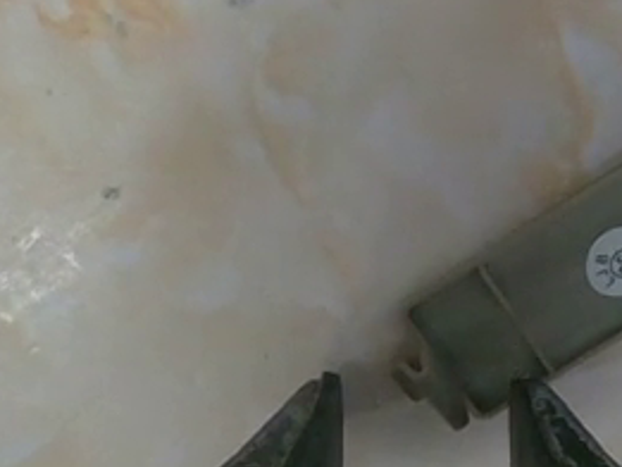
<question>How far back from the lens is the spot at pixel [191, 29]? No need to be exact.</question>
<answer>About 5 inches</answer>
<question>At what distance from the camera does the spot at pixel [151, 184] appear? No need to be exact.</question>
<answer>About 5 inches</answer>
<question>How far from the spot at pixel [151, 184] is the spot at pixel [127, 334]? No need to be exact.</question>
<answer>About 1 inch</answer>
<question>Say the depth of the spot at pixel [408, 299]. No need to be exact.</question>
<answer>About 6 inches</answer>
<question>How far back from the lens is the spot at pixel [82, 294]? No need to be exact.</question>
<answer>About 6 inches</answer>
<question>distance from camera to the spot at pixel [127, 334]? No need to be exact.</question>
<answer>About 6 inches</answer>
